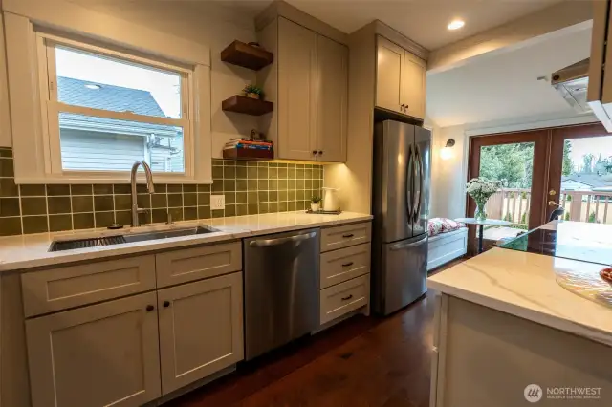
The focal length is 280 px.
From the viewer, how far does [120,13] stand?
5.77 feet

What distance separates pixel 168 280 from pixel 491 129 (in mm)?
4775

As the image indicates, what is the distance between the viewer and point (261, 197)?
2473 millimetres

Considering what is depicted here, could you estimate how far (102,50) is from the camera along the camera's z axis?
1.75m

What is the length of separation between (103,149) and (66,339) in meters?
1.14

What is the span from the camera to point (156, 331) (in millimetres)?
1395

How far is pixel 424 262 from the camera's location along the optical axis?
9.30 feet

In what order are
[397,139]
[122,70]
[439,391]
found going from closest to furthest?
[439,391] < [122,70] < [397,139]

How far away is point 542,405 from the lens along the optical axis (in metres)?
0.72

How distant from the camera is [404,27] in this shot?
2.39 m

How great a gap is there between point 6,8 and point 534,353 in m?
2.62

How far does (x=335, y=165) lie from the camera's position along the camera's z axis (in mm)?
2789

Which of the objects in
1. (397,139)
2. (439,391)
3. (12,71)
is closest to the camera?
(439,391)

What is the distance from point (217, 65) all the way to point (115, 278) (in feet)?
5.41

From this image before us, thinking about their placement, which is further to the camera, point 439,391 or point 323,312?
point 323,312

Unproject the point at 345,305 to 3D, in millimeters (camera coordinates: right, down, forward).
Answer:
(322, 827, 2293)

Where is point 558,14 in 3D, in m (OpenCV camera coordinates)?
(1.84, -1.38, 2.06)

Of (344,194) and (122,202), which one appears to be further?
(344,194)

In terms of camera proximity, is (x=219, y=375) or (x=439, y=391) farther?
(x=219, y=375)

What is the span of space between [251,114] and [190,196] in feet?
2.71

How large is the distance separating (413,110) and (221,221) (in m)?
2.11

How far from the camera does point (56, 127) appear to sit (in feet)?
5.34

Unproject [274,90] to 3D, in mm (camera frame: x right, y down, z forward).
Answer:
(-238, -869, 2166)
